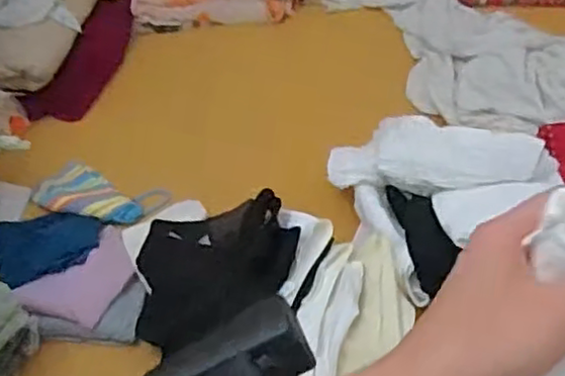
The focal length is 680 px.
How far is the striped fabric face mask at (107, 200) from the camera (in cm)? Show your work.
Opposite edges: (42, 182), (165, 205)
Real size ≈ 24.5 cm
Size in pixels = √((165 − 42)² + (205 − 182)²) = 125 px
Depth = focal length × real size / size in pixels = 680 × 24.5 / 125 = 133.3 cm
